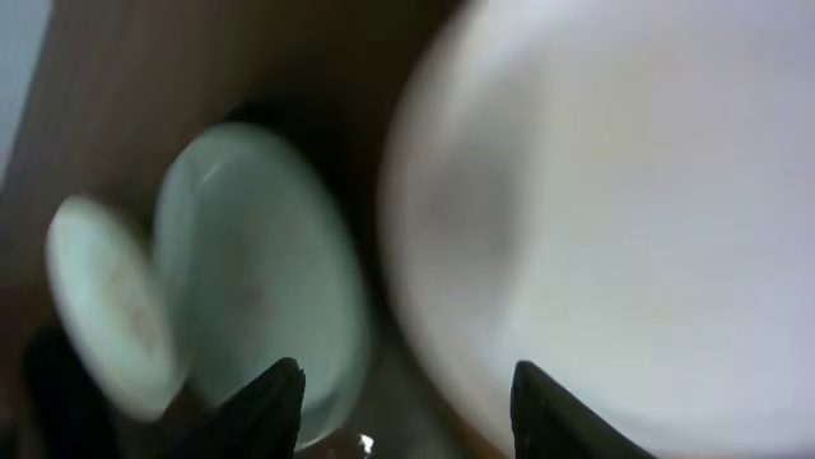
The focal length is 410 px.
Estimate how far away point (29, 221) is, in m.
0.54
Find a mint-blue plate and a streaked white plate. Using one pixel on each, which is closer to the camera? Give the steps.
Mint-blue plate: at (255, 267), depth ≈ 26.6 cm
Streaked white plate: at (110, 306), depth ≈ 38.3 cm
Compare the depths: 26.6 < 38.3
Closer to the camera: mint-blue plate
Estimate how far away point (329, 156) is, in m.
0.22
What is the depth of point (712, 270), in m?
0.13
